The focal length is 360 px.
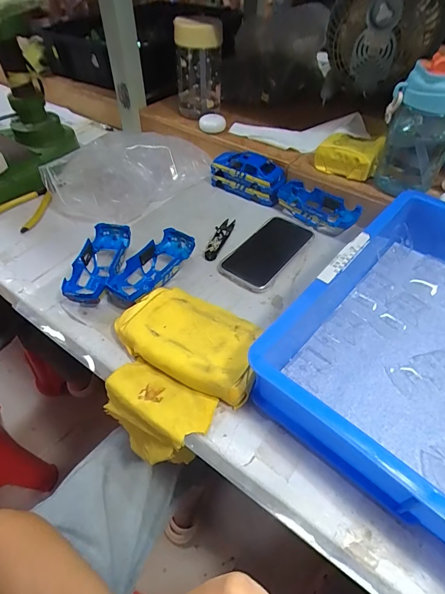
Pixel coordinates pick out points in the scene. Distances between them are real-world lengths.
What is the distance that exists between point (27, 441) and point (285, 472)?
1.013m

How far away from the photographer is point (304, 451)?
1.133ft

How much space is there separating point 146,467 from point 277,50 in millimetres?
850

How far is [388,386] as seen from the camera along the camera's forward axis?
38.4cm

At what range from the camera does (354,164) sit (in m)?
0.551

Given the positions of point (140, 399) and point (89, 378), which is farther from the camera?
point (89, 378)

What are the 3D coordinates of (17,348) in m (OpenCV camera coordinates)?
(-0.699, 0.174, 1.216)

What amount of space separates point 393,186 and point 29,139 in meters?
0.658

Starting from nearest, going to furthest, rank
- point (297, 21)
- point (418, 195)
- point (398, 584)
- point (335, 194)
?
point (398, 584) < point (418, 195) < point (335, 194) < point (297, 21)

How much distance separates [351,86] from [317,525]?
2.561ft

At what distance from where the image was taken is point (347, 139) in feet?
1.945

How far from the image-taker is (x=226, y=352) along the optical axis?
384 mm

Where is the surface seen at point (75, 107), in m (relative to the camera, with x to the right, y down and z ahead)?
(-0.345, -0.443, 0.834)

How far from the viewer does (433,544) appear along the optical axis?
295mm

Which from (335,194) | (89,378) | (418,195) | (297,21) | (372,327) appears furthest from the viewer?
(89,378)

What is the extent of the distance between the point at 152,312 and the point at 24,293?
0.654ft

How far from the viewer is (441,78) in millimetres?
424

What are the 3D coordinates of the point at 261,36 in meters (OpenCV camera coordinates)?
(0.082, -0.543, 0.745)

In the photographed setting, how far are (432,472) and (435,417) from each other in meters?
0.057

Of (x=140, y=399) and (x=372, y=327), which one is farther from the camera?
(x=372, y=327)

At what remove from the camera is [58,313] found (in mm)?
461

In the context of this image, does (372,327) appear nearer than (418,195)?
Yes

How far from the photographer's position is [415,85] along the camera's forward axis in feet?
1.480
